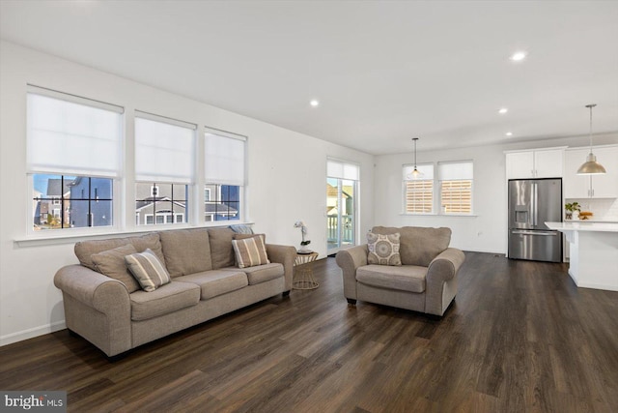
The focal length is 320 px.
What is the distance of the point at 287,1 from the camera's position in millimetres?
2244

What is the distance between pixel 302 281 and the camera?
16.4 ft

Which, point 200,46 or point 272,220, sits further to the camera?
point 272,220

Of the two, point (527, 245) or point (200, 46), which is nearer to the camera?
point (200, 46)

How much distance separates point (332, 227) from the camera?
7645 millimetres

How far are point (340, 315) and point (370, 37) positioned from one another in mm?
2821

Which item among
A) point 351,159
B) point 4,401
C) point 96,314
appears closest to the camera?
point 4,401

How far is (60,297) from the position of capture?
10.4 feet

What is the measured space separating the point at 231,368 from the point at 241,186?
3.21 m

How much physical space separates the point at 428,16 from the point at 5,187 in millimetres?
3860

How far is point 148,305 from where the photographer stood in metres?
2.67

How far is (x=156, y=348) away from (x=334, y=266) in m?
3.85

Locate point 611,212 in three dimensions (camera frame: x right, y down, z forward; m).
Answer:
(6.21, 0.12, 6.49)

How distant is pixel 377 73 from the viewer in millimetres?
3484

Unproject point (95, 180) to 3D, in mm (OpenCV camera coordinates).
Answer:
(-2386, -291, 3529)

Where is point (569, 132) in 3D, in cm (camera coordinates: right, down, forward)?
(525, -148, 639)

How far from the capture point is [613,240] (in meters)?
4.51

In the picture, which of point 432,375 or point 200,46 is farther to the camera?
point 200,46

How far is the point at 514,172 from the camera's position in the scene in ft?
22.7

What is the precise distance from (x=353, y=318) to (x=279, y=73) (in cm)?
281

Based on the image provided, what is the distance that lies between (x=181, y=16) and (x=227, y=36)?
1.31 ft

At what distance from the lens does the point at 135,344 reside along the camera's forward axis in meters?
2.64

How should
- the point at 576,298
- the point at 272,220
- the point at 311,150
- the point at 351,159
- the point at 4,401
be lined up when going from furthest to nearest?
the point at 351,159 → the point at 311,150 → the point at 272,220 → the point at 576,298 → the point at 4,401
